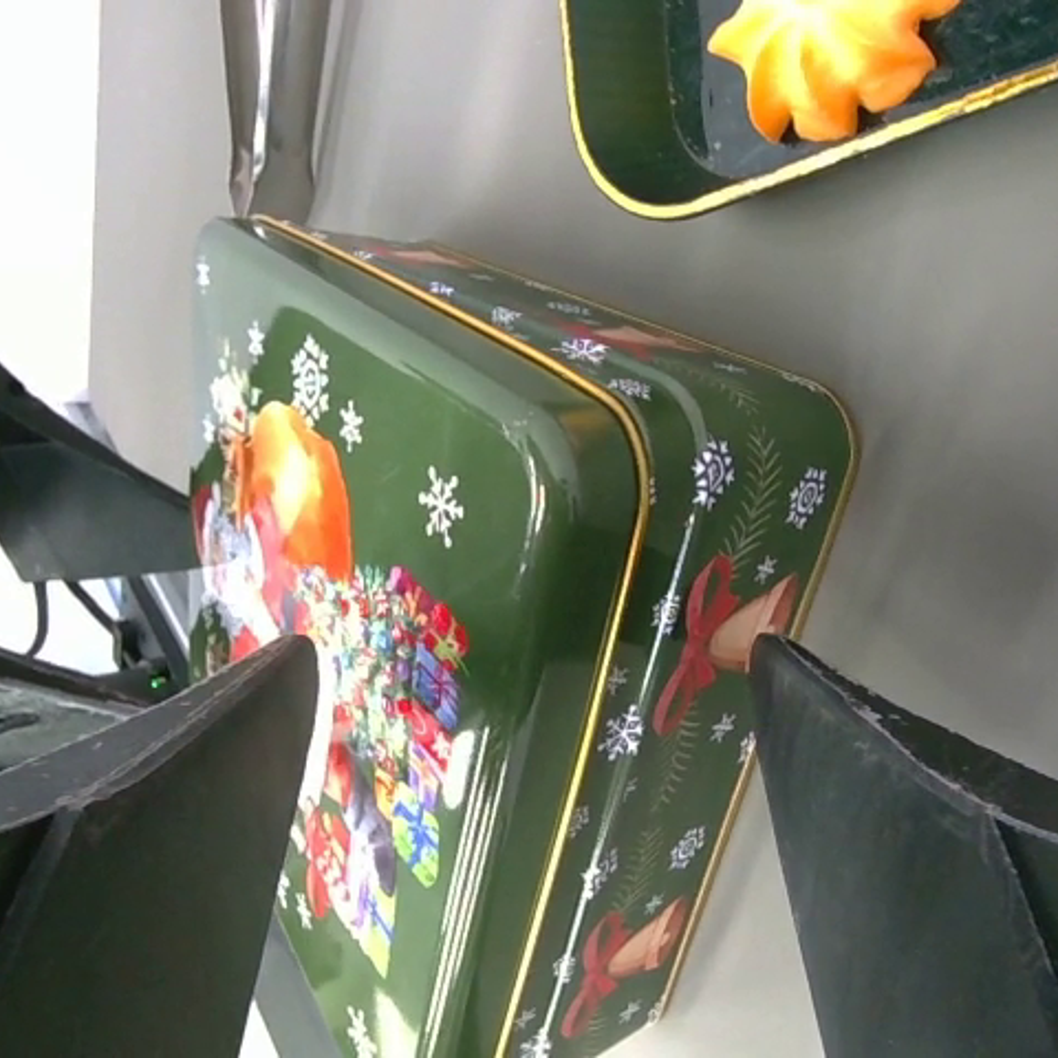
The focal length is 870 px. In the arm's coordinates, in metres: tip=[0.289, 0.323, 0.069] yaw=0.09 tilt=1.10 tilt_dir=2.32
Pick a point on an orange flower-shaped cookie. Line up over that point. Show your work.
Orange flower-shaped cookie: pixel (829, 49)
Spot straight below the gripper: (531, 653)
Offset right in the picture ~ 0.031 m
Offset up in the picture ~ 0.101 m
Picture right, in the arm's axes = (cos(yaw), sin(yaw)) = (cos(0.09), sin(0.09)) = (0.996, 0.090)
Picture up, in the arm's axes = (-sin(yaw), cos(yaw)) = (-0.090, 0.996)
Move = offset right * picture right + offset up * picture up = 0.031 * (0.996, 0.090) + 0.101 * (-0.090, 0.996) = (0.022, 0.103) m
Goal = tip + move = (0.289, 0.323) + (0.022, 0.103) = (0.311, 0.426) m
Length of the move = sqrt(0.022**2 + 0.103**2) = 0.105 m
Already lined up (within 0.02 m)? 0.105 >= 0.02, so no
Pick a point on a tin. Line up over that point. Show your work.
Tin: pixel (512, 664)
Spot straight below the gripper: (531, 653)
Offset right in the picture ~ 0.014 m, after correcting for the viewing angle (in raw pixels, the point is left of the landing spot)
Offset up in the picture ~ 0.004 m
Picture right, in the arm's axes = (cos(yaw), sin(yaw)) = (cos(0.09), sin(0.09)) = (0.996, 0.090)
Picture up, in the arm's axes = (-sin(yaw), cos(yaw)) = (-0.090, 0.996)
Move = offset right * picture right + offset up * picture up = 0.014 * (0.996, 0.090) + 0.004 * (-0.090, 0.996) = (0.014, 0.005) m
Goal = tip + move = (0.289, 0.323) + (0.014, 0.005) = (0.303, 0.328) m
Length of the move = sqrt(0.014**2 + 0.005**2) = 0.015 m
Already lined up (within 0.02 m)? 0.015 < 0.02, so yes
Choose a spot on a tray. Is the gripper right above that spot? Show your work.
Tray: pixel (598, 155)
Spot straight below the gripper: (531, 653)
Offset right in the picture ~ -0.014 m, after correcting for the viewing angle (in raw pixels, the point is right of the landing spot)
Offset up in the picture ~ 0.093 m
Picture right, in the arm's axes = (cos(yaw), sin(yaw)) = (cos(0.09), sin(0.09)) = (0.996, 0.090)
Picture up, in the arm's axes = (-sin(yaw), cos(yaw)) = (-0.090, 0.996)
Move = offset right * picture right + offset up * picture up = -0.014 * (0.996, 0.090) + 0.093 * (-0.090, 0.996) = (-0.022, 0.091) m
Goal = tip + move = (0.289, 0.323) + (-0.022, 0.091) = (0.267, 0.414) m
Length of the move = sqrt((-0.022)**2 + 0.091**2) = 0.094 m
Lined up (within 0.02 m)? 0.094 >= 0.02, so no
